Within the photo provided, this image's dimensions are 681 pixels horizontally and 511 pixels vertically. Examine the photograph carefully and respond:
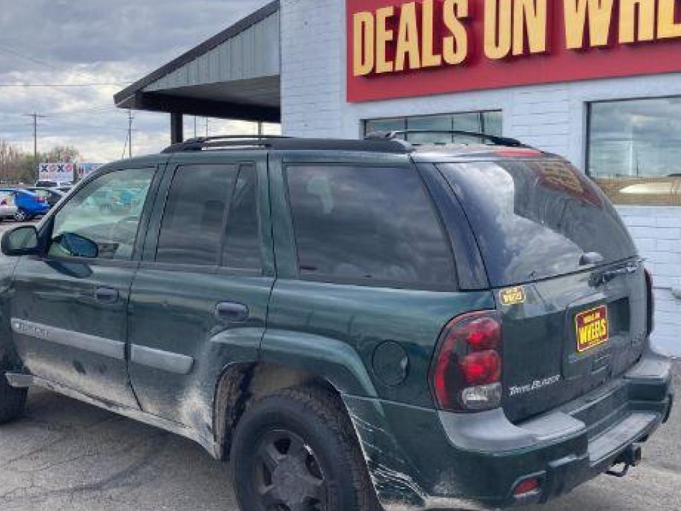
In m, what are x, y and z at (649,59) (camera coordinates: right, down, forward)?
(2.84, -1.80, 6.91)

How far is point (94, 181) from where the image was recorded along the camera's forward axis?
14.6 ft

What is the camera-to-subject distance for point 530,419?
2.97 m

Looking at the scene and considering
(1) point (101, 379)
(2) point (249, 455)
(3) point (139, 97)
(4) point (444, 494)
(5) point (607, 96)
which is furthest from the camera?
(3) point (139, 97)

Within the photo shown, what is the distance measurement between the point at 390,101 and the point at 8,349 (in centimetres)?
563

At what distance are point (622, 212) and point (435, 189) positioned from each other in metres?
4.87

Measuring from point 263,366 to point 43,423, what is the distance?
2.43 meters

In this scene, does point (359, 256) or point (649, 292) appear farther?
point (649, 292)

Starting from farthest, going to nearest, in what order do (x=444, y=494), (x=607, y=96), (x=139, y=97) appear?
(x=139, y=97) → (x=607, y=96) → (x=444, y=494)

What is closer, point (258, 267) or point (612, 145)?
point (258, 267)

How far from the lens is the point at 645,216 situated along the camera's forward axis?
7175 mm

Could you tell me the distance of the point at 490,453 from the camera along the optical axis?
276 centimetres

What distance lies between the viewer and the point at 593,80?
7341 mm

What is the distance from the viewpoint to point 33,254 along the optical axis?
4601mm

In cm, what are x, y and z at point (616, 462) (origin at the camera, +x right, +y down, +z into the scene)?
(119, 89, 327)

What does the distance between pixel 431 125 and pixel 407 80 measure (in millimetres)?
641

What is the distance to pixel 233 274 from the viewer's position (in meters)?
3.54

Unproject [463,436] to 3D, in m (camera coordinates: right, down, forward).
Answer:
(0.45, 0.66, 2.79)

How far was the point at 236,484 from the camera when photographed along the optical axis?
3.48 m

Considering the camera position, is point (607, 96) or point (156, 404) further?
point (607, 96)

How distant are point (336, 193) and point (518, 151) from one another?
900 millimetres

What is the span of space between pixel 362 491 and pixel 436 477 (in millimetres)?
355

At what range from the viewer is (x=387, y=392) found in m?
2.93
